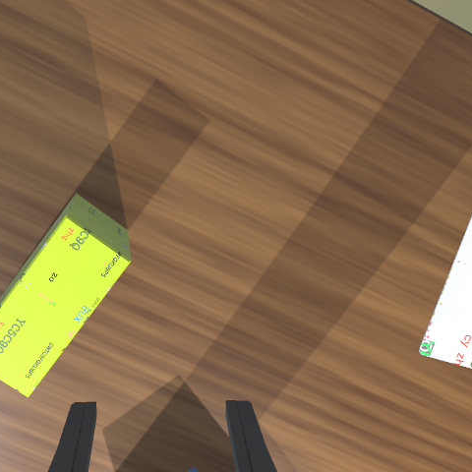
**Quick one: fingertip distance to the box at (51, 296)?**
Approximately 4.9 in

